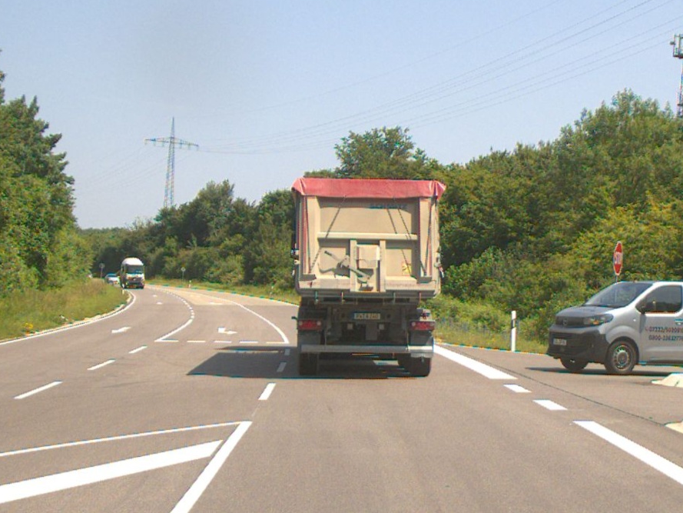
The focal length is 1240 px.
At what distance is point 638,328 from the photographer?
24.4m

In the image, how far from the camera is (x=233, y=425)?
557 inches

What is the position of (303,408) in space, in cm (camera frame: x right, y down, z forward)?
(-49, 190, 1629)

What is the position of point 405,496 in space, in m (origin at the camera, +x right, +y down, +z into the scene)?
(0.48, 1.72, 9.29)

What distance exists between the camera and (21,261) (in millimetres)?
68730

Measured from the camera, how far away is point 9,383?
67.2 feet

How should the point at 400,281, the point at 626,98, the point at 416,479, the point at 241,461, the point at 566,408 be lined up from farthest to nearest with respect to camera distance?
the point at 626,98
the point at 400,281
the point at 566,408
the point at 241,461
the point at 416,479

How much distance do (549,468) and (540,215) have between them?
63.1m

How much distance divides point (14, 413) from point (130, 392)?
307 centimetres

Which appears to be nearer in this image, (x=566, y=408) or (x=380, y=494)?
(x=380, y=494)

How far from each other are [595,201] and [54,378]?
3892cm

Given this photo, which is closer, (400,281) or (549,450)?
(549,450)

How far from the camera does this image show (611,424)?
552 inches

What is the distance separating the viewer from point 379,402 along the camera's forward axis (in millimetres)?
17075

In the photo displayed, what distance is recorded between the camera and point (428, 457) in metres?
11.5

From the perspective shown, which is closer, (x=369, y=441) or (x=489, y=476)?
(x=489, y=476)

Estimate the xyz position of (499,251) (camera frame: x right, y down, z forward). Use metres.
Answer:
(8.66, -0.26, 67.49)

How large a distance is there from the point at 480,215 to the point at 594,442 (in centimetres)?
6475

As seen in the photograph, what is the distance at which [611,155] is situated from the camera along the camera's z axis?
192 feet

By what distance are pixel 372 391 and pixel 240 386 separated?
2.23m

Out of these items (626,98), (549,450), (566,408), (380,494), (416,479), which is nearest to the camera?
(380,494)

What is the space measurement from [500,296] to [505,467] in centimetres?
4532

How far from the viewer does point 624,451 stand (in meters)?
11.8
